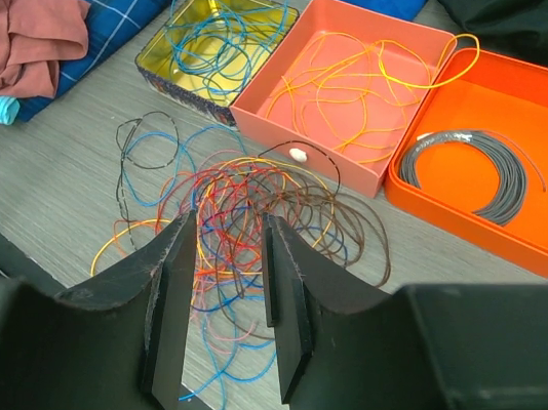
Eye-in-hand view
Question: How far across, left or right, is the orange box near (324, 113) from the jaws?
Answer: right by 11.2 cm

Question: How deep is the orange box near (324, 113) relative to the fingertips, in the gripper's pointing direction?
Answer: 30.2 cm

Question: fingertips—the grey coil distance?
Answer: 37.1 cm

